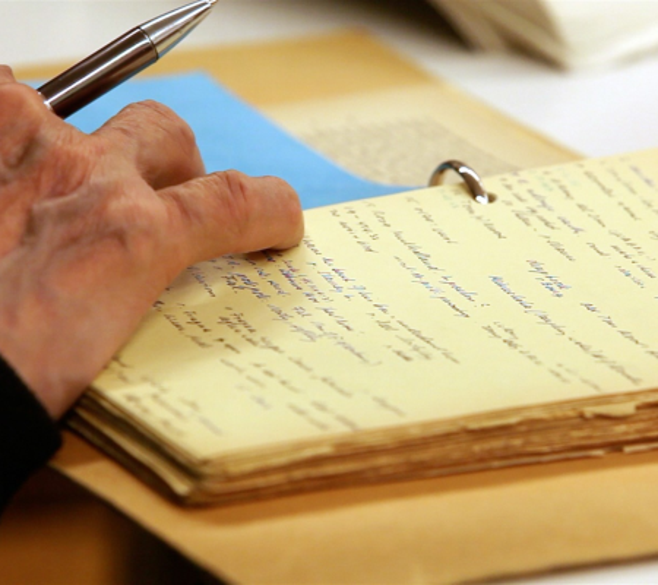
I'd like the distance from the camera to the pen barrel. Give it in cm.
Somewhere near 53.2cm.
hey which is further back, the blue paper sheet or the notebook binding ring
That would be the blue paper sheet.
